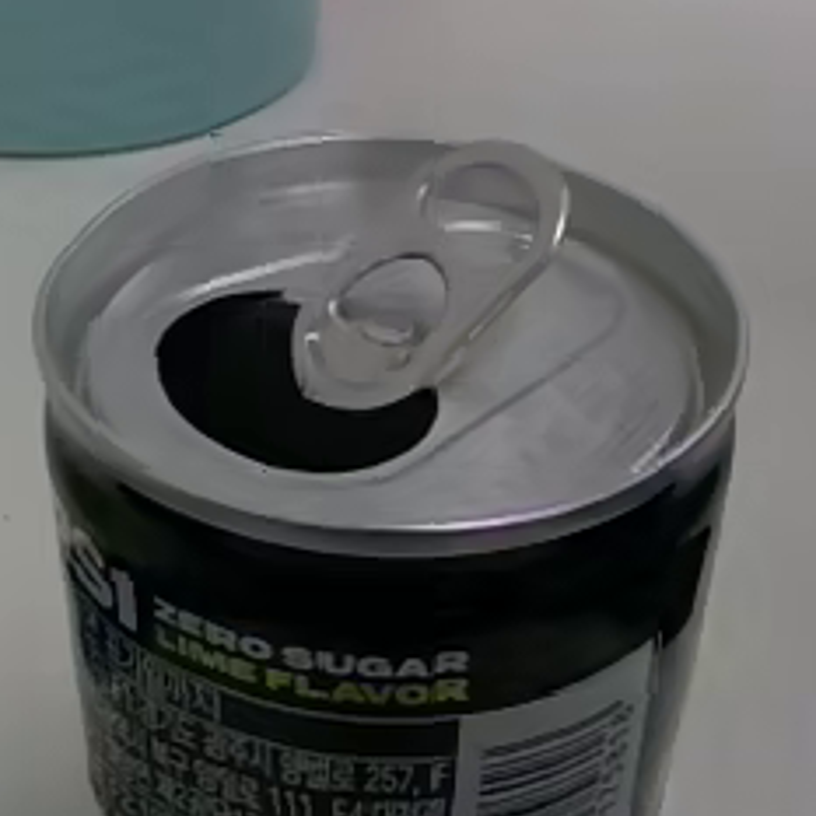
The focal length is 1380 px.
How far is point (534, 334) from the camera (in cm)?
10.5
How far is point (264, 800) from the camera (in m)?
0.097
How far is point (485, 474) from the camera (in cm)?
9.0
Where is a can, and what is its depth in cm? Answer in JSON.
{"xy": [390, 716], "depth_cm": 9.1}
